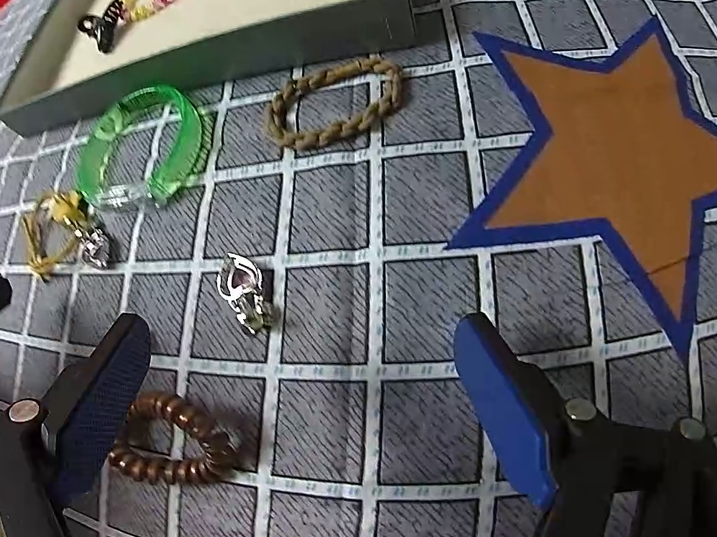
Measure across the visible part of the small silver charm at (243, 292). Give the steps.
Actual size ≈ 3.5 cm
Endpoints: (231, 253), (256, 334)
Apparent size = √((256 - 231)² + (334 - 253)²) = 85 px
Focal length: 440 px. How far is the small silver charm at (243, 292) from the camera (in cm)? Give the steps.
Distance = focal length × actual size / apparent size = 440 × 3.5 / 85 = 18.1 cm
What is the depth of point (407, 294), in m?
0.15
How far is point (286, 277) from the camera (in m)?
0.17
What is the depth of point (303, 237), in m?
0.18
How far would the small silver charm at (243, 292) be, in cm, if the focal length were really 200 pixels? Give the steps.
Distance = focal length × actual size / apparent size = 200 × 3.5 / 85 = 8.2 cm
